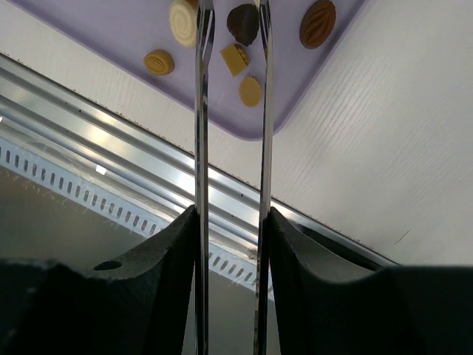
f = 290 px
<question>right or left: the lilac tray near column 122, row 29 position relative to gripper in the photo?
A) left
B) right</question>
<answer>A) left</answer>
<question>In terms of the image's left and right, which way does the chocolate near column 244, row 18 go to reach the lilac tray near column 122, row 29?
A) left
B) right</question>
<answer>A) left</answer>
